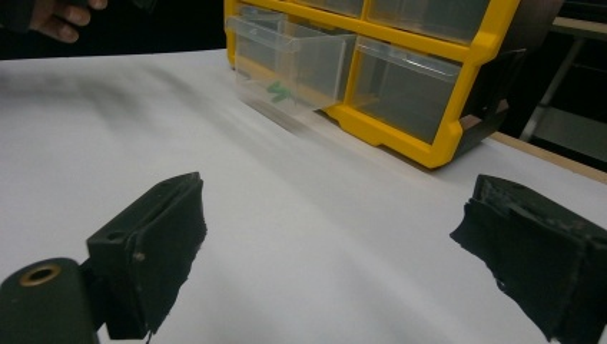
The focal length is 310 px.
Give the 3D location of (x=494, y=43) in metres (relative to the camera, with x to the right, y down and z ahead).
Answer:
(0.148, -0.099, 0.238)

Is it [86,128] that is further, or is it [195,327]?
[86,128]

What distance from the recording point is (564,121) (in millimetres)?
1637

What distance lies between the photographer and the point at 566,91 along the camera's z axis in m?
1.605

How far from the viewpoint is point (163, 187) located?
0.277 feet

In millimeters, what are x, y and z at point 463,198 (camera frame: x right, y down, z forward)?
(146, 25, 283)

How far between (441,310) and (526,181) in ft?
0.718

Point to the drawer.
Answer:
(294, 65)

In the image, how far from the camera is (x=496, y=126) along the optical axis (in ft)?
1.196

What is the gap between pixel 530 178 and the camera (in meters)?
0.327

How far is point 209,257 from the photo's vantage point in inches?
7.70

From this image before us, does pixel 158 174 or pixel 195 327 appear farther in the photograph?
pixel 158 174

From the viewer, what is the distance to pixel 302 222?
0.232 metres

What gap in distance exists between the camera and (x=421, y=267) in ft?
0.681

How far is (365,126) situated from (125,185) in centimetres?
24.1

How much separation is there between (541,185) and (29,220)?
443 mm

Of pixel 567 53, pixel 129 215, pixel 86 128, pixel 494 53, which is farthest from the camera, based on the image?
pixel 567 53

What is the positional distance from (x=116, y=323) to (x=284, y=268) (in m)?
0.132
